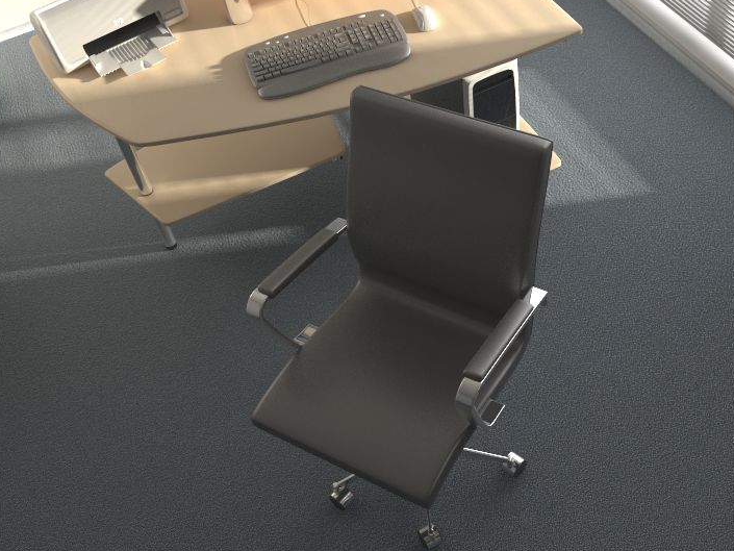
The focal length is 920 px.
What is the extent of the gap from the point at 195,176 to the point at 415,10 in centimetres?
94

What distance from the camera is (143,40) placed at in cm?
291

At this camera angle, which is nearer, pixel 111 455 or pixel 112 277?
pixel 111 455

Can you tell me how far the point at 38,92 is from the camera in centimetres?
405

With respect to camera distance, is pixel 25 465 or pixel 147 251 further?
pixel 147 251

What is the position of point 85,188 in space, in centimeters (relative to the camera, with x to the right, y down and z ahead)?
(-109, -34, 361)

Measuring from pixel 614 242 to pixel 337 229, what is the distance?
1187mm

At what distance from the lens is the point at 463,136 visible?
200 cm

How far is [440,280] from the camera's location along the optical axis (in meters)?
2.25

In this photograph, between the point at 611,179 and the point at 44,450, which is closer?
the point at 44,450

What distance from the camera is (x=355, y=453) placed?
2096mm

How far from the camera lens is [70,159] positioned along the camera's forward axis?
3.74 meters

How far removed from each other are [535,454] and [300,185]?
4.58ft

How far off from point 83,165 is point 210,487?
1.60 metres

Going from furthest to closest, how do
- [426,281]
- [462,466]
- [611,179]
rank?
[611,179] > [462,466] > [426,281]

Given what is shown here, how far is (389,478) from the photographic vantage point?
2.05 m

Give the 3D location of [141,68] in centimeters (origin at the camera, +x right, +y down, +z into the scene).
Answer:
(-68, -62, 279)

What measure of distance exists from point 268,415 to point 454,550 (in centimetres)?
68

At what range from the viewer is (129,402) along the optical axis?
9.63 ft

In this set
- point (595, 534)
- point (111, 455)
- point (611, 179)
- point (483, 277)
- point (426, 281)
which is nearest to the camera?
point (483, 277)

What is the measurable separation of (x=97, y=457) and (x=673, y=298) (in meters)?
1.85

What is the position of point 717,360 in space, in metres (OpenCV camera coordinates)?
(1.05, 0.26, 2.74)

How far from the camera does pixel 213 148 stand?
10.6 ft
